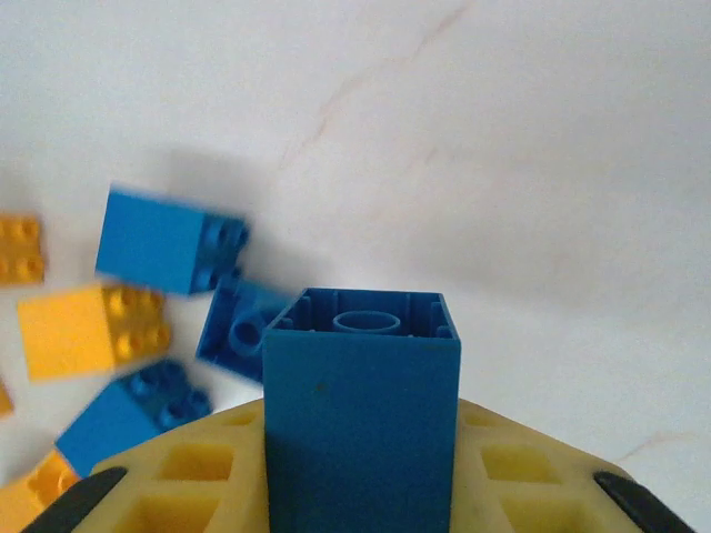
Measured in 3D, the distance from the blue lego at (361, 400) to the spot at (433, 43) is fourteen centimetres.
The distance between the camera and the blue lego at (361, 400) comes out to seven centimetres.
Relative to the camera, the spot at (229, 429) sits at a depth of eight centimetres.
The camera is separated from the spot at (80, 185) by nineteen centimetres.
The distance between the lens and the spot at (433, 43) is sixteen centimetres.
Between the spot at (696, 215) and the spot at (82, 217), the nearer to the camera turns out to be the spot at (696, 215).
The spot at (156, 302) and the spot at (696, 215) sit about twenty centimetres from each other.
